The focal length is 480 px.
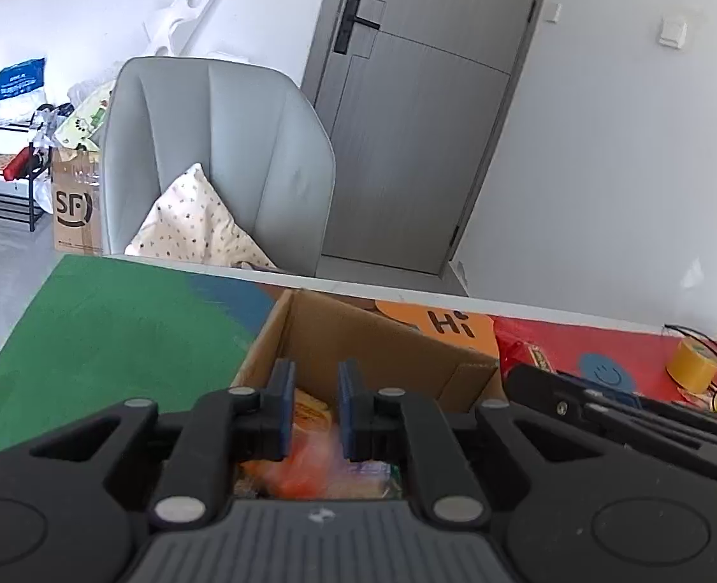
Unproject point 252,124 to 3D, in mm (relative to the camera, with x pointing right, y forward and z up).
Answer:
(-196, 830, 310)

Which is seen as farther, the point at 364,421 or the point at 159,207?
the point at 159,207

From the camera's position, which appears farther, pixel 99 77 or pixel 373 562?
pixel 99 77

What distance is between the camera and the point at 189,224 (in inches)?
29.50

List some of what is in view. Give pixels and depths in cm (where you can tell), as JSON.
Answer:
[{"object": "blurred orange packet", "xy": [311, 462]}, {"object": "cushion", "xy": [190, 221], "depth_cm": 74.9}, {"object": "open cardboard box", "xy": [357, 335], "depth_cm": 31.2}, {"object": "yellow tape roll", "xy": [690, 356], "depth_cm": 54.4}]

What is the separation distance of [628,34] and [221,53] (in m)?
1.425

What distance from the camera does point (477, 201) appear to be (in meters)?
2.039

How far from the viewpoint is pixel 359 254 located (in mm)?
2141

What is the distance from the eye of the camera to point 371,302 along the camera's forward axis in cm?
52.0

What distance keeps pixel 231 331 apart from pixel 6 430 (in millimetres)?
213

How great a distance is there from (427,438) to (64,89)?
198.8 centimetres

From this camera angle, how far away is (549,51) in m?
1.561

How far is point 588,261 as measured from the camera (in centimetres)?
132.2

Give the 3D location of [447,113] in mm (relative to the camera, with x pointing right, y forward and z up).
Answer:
(376, 1833, 721)

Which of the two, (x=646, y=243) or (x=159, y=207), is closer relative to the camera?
(x=159, y=207)

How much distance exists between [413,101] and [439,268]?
31.88 inches

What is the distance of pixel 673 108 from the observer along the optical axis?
99.8 cm

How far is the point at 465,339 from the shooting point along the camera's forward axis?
1.672 feet
